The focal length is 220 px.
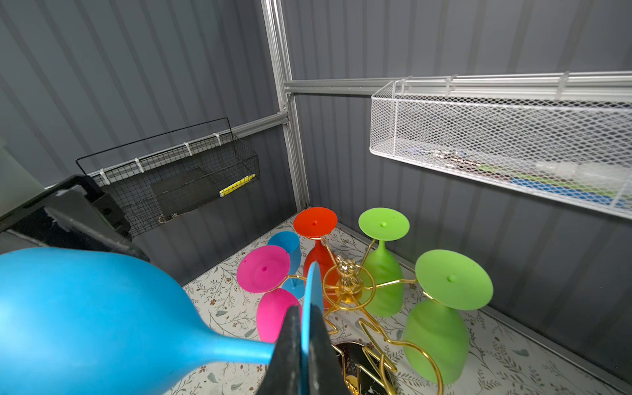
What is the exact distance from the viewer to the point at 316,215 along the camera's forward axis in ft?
1.298

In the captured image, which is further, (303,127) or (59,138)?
(303,127)

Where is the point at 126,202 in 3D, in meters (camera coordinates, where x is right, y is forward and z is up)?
(-0.466, 0.581, -0.025)

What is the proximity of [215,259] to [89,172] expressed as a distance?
44.3 centimetres

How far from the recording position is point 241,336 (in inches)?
21.66

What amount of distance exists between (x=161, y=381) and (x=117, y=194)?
0.627 meters

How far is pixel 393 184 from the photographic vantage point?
2.030 feet

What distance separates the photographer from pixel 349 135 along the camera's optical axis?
0.672 m

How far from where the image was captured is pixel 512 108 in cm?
28.4

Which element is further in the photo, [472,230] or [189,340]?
[472,230]

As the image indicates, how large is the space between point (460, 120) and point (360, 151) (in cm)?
32.4

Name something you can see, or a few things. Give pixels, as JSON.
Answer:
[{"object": "wine glass rack", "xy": [349, 280]}]

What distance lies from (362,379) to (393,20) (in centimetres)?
67.1

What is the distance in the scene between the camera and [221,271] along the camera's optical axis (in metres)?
0.737

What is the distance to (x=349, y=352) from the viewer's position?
1.533ft

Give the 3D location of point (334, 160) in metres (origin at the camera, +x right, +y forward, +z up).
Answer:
(0.105, 0.764, 0.105)

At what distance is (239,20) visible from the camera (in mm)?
643

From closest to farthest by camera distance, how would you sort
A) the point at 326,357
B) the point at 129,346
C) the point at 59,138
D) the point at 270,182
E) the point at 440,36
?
1. the point at 326,357
2. the point at 129,346
3. the point at 440,36
4. the point at 59,138
5. the point at 270,182
